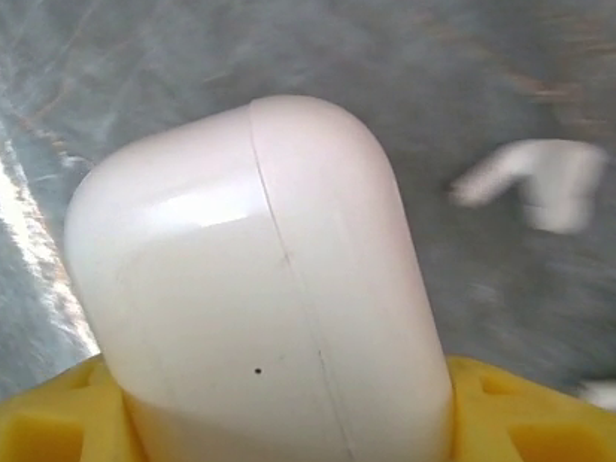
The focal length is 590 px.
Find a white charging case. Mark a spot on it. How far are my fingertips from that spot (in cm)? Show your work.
Where the fingertips would meet: at (305, 388), depth ~ 9.3 cm
White charging case: at (242, 260), depth ~ 6.9 cm
Ahead = object depth - fingertip depth = 6.9 - 9.3 = -2.4 cm
Right of the fingertips ~ -0.8 cm
Down from the fingertips ~ -2.4 cm
Distance = sqrt(ahead**2 + right**2 + down**2) = sqrt((-2.4)**2 + (-0.8)**2 + (-2.4)**2) = 3.5 cm
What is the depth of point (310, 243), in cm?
6.9
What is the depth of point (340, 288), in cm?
7.0
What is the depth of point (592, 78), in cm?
14.6
